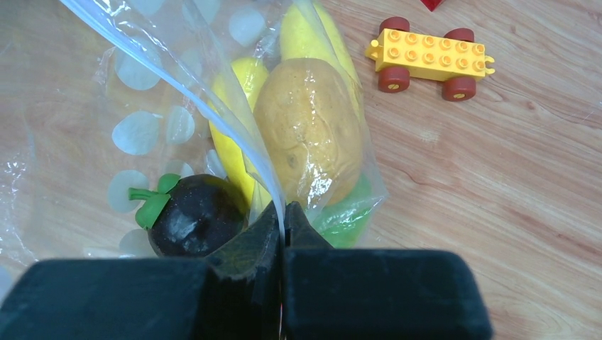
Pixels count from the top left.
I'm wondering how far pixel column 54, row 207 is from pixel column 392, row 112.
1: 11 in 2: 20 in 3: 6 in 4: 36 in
1
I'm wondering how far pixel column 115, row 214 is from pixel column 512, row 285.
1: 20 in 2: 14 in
2
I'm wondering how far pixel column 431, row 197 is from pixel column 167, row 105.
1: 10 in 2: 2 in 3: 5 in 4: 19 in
1
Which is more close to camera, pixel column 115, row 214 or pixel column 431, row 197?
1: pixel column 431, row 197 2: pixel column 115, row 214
2
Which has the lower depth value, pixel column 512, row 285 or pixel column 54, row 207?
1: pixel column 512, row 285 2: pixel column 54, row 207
2
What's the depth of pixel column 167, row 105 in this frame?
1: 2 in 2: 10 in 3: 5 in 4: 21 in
2
